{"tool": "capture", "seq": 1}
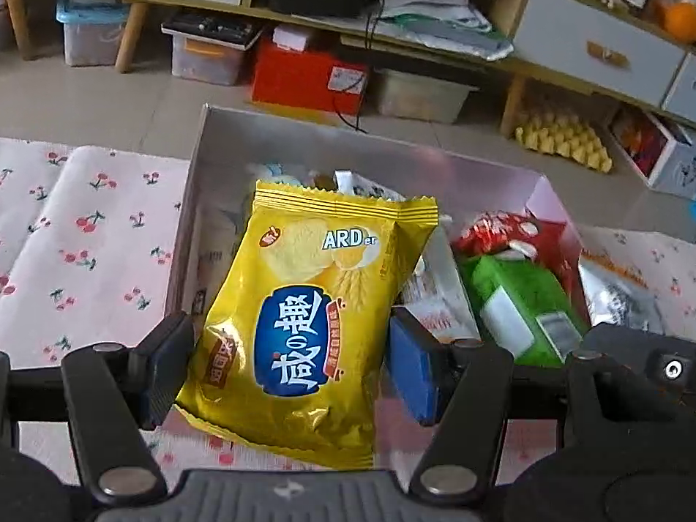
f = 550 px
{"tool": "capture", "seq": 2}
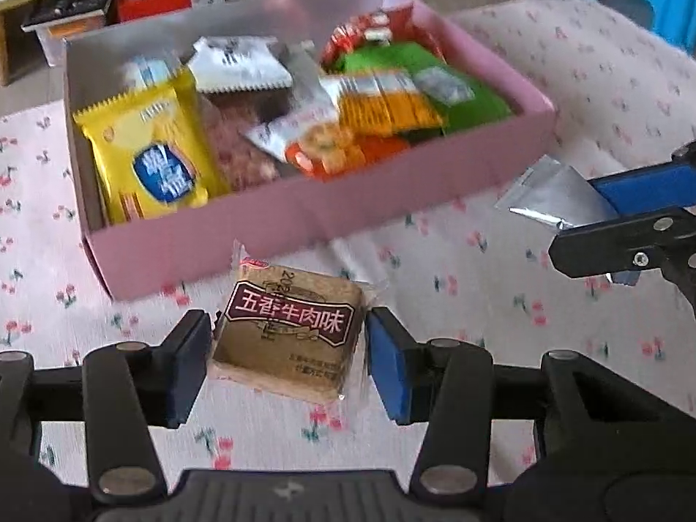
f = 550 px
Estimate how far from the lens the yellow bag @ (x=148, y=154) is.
approximately 24.4 cm
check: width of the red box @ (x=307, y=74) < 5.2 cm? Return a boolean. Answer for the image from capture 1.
false
